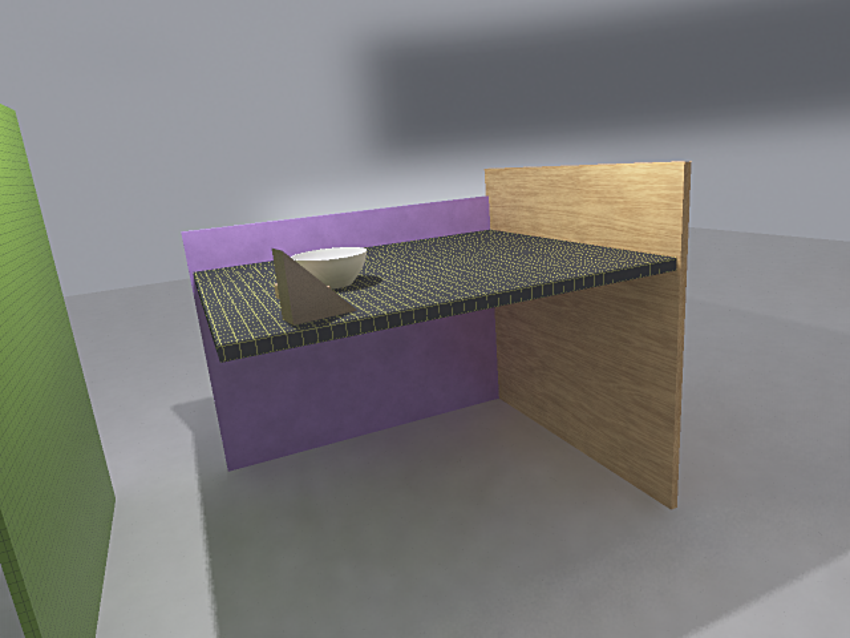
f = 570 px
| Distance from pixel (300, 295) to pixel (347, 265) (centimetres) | 24.3 centimeters |
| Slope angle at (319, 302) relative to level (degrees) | 90° |
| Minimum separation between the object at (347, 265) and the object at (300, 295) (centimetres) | 13.8 centimeters |
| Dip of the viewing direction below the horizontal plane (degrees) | 16° |
